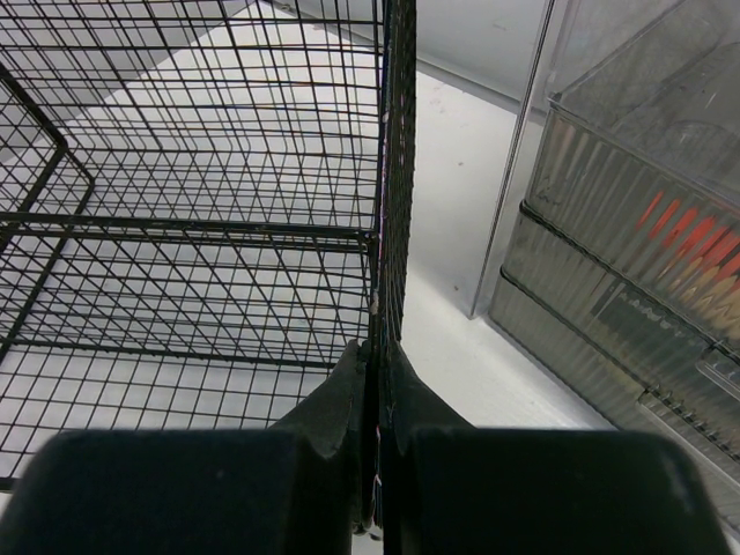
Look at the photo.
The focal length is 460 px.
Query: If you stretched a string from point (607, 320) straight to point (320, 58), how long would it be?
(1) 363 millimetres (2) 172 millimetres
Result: (1)
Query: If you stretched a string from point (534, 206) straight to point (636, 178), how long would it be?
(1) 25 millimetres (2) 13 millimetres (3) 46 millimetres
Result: (3)
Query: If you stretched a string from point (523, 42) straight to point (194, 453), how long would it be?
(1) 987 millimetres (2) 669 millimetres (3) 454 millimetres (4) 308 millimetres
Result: (3)
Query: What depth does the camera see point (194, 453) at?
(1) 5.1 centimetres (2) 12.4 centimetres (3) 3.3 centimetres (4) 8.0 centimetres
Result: (3)
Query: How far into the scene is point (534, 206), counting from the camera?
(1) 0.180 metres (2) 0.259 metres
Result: (1)
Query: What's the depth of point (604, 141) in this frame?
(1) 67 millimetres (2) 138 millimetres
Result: (2)
